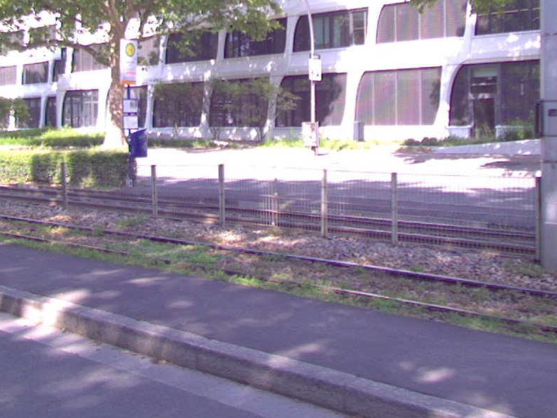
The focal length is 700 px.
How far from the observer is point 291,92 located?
4279cm

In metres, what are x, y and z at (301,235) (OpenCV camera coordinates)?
(0.30, 0.32, 9.38)

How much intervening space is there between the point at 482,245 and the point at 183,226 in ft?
14.2

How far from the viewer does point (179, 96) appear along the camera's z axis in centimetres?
4254

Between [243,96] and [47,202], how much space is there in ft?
88.1

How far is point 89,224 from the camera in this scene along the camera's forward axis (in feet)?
36.8

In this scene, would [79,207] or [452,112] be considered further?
[452,112]

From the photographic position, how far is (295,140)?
3470 centimetres

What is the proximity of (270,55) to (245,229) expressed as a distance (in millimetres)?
34869

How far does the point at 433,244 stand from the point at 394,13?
101 ft

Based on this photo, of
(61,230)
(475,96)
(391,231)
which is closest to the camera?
(391,231)

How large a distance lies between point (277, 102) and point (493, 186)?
2292 centimetres

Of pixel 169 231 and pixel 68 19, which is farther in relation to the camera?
pixel 68 19

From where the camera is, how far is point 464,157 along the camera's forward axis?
82.2 ft

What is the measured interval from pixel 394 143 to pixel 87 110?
102 ft

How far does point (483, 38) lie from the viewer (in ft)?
114

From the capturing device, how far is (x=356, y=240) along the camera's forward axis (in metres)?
9.72

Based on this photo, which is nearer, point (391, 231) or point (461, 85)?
point (391, 231)

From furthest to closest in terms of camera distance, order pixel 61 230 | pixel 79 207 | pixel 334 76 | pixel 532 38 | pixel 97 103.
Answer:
pixel 97 103 → pixel 334 76 → pixel 532 38 → pixel 79 207 → pixel 61 230

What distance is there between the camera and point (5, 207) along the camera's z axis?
1378 cm

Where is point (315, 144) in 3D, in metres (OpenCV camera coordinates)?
(1.47, -2.50, 27.71)

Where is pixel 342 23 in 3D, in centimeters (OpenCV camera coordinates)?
(372, -1045, 4009)

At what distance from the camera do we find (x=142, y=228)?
416 inches
